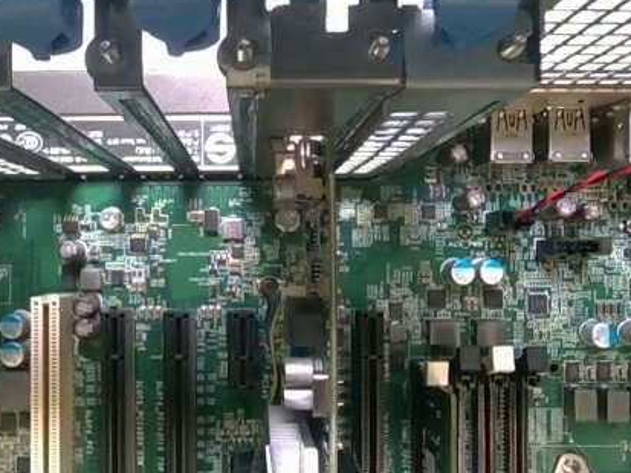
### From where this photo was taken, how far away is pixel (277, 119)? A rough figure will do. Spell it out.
eleven centimetres

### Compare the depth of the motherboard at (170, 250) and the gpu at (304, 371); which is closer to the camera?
the gpu

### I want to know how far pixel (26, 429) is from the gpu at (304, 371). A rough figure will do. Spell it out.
eleven centimetres

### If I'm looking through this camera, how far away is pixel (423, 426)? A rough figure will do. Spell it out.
nineteen centimetres

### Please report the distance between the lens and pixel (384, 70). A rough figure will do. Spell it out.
nine centimetres

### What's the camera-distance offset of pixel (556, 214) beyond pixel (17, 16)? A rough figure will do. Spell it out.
thirteen centimetres

